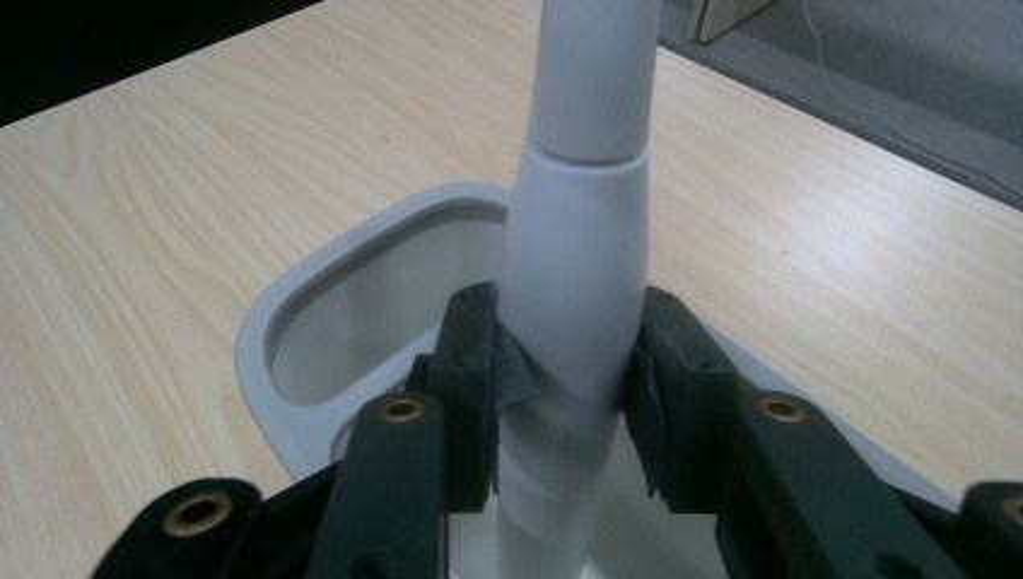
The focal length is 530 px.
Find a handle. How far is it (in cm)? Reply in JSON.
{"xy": [580, 182], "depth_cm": 7.4}
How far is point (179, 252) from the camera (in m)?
0.268
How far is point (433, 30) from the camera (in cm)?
39.2
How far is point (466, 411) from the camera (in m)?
0.072
